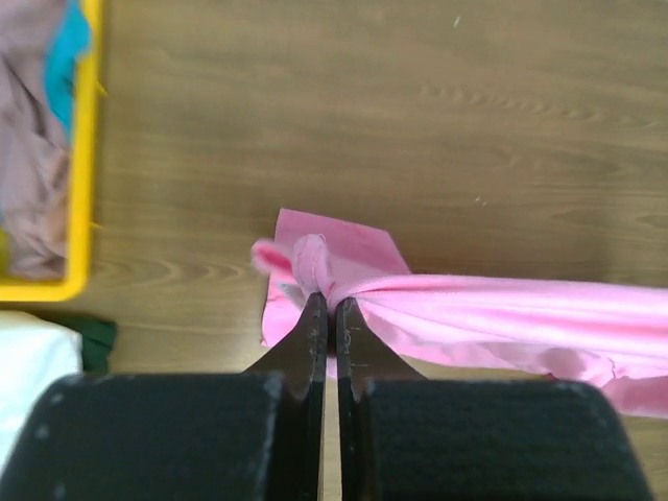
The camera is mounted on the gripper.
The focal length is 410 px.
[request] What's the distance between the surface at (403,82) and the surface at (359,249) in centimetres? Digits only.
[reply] 19.6
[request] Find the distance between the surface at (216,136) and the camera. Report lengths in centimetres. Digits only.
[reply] 40.7
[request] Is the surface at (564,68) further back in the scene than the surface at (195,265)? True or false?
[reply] True.
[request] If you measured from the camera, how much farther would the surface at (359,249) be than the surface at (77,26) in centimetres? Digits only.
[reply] 11.4
